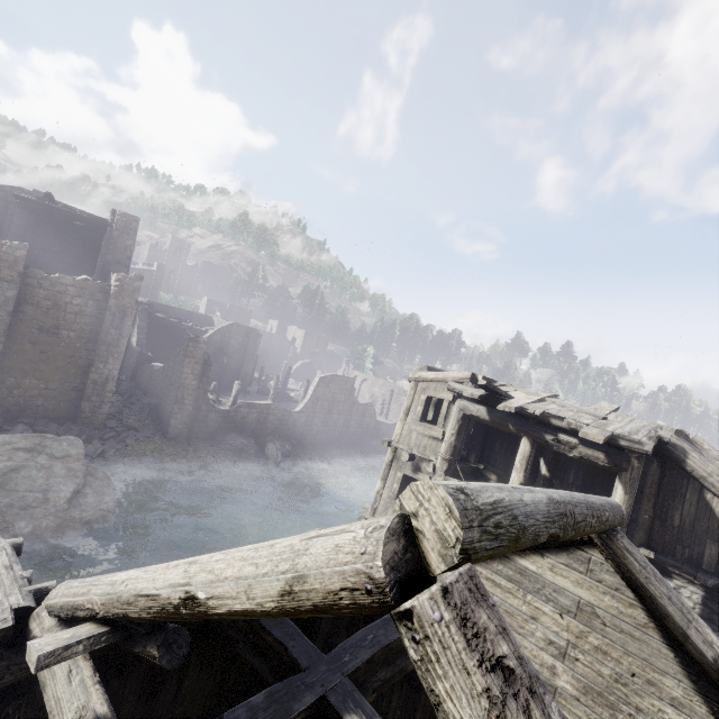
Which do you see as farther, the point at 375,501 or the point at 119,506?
the point at 119,506

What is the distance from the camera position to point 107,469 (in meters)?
19.3

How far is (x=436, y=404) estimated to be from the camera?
14062 millimetres

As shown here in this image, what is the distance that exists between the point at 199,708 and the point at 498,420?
29.6ft

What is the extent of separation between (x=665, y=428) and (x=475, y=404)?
15.8 ft

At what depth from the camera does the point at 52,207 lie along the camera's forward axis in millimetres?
21672

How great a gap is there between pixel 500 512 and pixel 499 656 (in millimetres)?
811

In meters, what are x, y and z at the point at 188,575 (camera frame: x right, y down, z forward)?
(-1.25, 1.58, 2.63)

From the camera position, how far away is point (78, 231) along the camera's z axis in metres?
26.2

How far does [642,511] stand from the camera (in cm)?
944

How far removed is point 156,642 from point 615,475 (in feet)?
37.2

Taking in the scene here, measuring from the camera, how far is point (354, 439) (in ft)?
125

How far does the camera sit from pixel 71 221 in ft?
80.8

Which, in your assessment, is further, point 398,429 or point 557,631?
point 398,429

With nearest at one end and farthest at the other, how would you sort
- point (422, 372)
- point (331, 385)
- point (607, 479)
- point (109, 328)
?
point (607, 479), point (422, 372), point (109, 328), point (331, 385)

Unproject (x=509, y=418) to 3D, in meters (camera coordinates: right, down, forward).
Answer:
(4.25, 1.67, 10.18)

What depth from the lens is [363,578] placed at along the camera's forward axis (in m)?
1.70

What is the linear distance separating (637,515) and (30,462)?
20241mm

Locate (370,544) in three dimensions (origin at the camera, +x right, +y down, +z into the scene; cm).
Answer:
(5, 90, 176)

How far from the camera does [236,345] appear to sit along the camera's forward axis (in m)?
37.0

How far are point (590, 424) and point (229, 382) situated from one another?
34.2 m

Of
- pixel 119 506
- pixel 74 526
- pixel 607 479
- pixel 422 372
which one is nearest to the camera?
pixel 607 479

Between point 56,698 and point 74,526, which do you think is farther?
point 74,526
